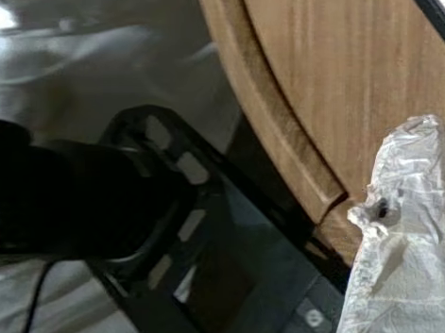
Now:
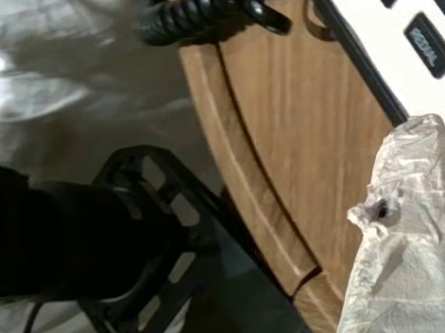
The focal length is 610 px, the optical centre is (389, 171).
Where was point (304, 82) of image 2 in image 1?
[327, 4]
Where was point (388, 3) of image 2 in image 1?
out of view
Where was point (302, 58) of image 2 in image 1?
out of view
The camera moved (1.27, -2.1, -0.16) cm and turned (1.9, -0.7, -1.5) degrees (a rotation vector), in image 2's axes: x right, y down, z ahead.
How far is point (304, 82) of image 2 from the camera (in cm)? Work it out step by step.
Same point in image 1: (327, 4)
Lens distortion: small
With the camera's turn undone = (327, 4) rotated by (-1.9, 0.7, 1.5) degrees = (339, 24)
Shift in y = 24 - 82 = -58 px
Pixels from centre = 24 - 171 = -147 px
Depth = (focal length * move down - pixels from centre * move ahead) / shift = (610 * (-2.1) - (-147) * (-0.16)) / (-58) = (-1281 - 23.52) / (-58) = -1304.52 / (-58) = 22.5 cm
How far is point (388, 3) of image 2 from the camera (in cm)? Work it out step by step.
Same point in image 1: out of view, so can't triangulate
Estimated depth: about 15.6 cm
